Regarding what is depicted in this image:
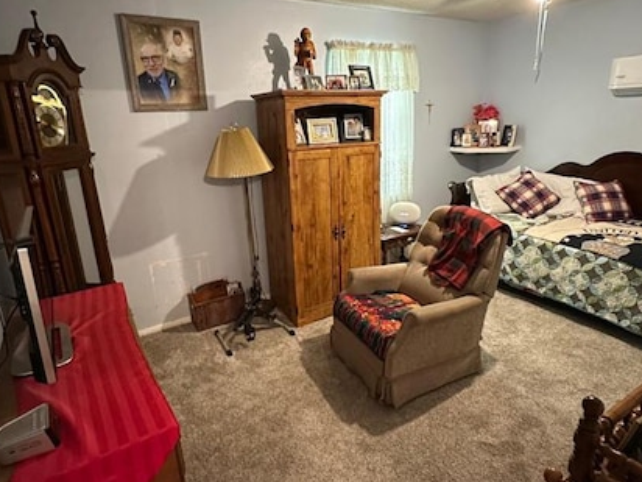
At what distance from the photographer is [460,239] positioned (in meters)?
2.35

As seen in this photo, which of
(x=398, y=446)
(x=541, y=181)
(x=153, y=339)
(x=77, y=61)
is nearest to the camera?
(x=398, y=446)

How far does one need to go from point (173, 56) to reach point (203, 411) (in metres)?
2.25

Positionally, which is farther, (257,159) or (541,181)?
(541,181)

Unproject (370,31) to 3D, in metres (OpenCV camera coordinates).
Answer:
(0.44, -1.85, 3.36)

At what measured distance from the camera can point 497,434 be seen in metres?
1.95

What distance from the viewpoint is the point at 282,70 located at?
9.99 feet

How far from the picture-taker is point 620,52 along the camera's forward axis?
3.23 metres

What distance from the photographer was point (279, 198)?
287 cm

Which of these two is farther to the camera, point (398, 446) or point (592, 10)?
point (592, 10)

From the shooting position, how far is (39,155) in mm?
1853

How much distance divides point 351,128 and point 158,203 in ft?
5.04

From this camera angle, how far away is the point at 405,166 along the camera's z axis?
3922 mm

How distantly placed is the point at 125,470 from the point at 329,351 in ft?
5.74

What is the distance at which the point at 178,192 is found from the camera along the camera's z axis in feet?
9.40

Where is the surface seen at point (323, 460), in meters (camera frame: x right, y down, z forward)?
(0.02, 1.01, 1.86)

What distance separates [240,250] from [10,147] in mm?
1685

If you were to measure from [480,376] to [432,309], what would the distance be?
68 cm

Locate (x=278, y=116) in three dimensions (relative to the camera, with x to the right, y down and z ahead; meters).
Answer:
(-0.29, -0.86, 2.64)

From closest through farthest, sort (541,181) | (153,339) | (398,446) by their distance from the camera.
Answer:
(398,446) < (153,339) < (541,181)

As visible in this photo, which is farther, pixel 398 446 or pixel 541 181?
pixel 541 181

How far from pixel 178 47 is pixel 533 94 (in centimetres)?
339

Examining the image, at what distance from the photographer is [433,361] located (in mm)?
2159
